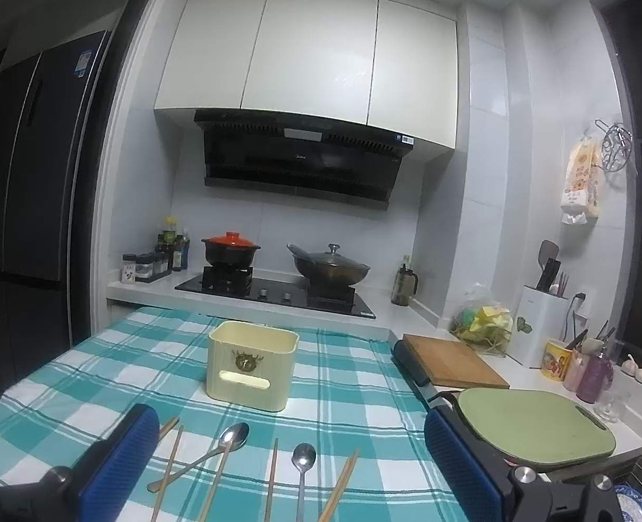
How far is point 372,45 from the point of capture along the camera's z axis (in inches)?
44.67

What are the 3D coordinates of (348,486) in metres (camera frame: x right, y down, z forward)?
(0.047, 0.312, 0.371)

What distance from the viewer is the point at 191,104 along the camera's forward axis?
1120 millimetres

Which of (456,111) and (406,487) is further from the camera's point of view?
(456,111)

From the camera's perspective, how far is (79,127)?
0.854m

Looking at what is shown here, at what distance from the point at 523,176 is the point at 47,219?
1754 mm

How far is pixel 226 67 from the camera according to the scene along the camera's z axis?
1.113m

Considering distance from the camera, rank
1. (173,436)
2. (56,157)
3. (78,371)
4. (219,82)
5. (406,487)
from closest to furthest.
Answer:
(406,487)
(173,436)
(78,371)
(56,157)
(219,82)

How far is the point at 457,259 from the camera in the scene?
1120 millimetres

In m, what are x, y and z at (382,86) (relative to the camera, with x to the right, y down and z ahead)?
(0.260, -0.715, 1.156)

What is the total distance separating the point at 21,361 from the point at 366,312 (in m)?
1.538

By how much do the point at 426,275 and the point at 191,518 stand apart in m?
1.282

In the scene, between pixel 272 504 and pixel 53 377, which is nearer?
pixel 272 504

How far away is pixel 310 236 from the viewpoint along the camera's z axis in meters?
1.575

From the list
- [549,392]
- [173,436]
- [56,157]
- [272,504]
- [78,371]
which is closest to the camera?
[272,504]

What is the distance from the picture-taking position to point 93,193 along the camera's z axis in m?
0.870

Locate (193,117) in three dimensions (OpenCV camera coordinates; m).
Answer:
(-0.539, -0.654, 1.247)

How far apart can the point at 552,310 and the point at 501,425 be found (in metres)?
0.562

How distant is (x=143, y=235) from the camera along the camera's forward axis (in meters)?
1.237

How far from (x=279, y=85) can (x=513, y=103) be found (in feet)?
3.088

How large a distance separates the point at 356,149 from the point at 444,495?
128.2 cm

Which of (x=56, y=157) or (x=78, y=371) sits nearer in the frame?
(x=78, y=371)

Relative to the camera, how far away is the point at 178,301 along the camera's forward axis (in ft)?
3.265
